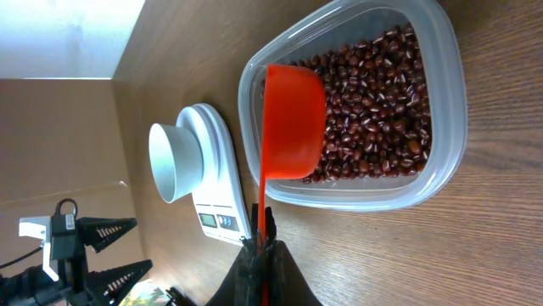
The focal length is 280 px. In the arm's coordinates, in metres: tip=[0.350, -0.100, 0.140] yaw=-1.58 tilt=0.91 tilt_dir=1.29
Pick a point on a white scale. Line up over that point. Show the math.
White scale: pixel (217, 196)
Spot straight below the gripper: (386, 199)
Gap right in the image ≈ -0.292 m
Gap up in the image ≈ -0.103 m
Image right, in the arm's axes = (cos(yaw), sin(yaw)) = (cos(-1.58), sin(-1.58)) = (-0.009, -1.000)
Image up, in the arm's axes = (-sin(yaw), cos(yaw)) = (1.000, -0.009)
Move = gap right × image right + gap up × image up = -0.292 × (-0.009, -1.000) + (-0.103) × (1.000, -0.009) = (-0.100, 0.293) m
Target = tip + move = (0.350, -0.100) + (-0.100, 0.293) = (0.250, 0.193) m
Length of the move = √((-0.100)² + 0.293²) = 0.310 m
Lined up to begin with (within 0.02 m)? 0.310 ≥ 0.02, so no
